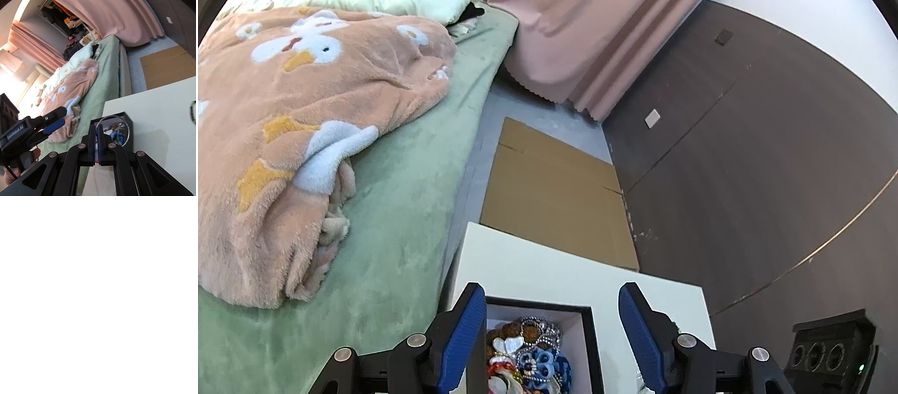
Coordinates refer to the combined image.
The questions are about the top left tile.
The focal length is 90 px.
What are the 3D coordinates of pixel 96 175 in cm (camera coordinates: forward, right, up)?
(18.8, -0.3, -21.2)

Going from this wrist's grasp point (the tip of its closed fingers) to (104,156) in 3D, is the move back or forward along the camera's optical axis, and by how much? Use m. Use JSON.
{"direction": "back", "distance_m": 0.060}

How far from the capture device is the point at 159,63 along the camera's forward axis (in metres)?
0.841

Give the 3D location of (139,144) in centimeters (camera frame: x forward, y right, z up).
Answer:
(18.5, 9.9, -10.9)

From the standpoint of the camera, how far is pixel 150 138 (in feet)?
0.574

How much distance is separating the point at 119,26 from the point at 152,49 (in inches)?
23.15

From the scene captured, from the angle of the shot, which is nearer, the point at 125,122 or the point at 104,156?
the point at 104,156

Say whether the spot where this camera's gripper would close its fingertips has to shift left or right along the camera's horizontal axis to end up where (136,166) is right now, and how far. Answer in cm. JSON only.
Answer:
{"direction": "right", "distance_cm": 3.5}

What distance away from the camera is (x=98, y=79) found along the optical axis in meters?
0.525

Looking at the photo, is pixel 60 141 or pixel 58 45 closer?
pixel 60 141

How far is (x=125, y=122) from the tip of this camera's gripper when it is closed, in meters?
0.085

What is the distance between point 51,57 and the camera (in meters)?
1.772

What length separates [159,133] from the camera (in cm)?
16.6

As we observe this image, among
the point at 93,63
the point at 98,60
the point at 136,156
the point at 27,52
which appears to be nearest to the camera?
the point at 136,156

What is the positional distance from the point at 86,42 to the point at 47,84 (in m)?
1.042

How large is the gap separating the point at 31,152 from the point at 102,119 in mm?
182

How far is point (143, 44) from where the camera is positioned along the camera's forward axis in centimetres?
125.9

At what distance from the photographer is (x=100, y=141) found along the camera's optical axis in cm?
8.2

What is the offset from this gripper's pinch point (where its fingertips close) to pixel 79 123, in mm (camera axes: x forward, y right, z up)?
(261, -79, -66)

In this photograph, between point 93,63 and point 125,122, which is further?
point 93,63

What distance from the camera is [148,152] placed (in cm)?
15.8

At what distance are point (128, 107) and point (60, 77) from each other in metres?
0.918

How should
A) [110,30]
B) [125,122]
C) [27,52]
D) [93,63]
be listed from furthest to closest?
1. [27,52]
2. [110,30]
3. [93,63]
4. [125,122]

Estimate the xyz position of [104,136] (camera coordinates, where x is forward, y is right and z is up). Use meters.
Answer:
(0.091, 0.007, -0.040)

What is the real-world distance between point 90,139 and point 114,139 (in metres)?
0.132

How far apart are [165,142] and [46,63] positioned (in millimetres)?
2434

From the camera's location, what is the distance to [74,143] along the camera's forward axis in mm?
325
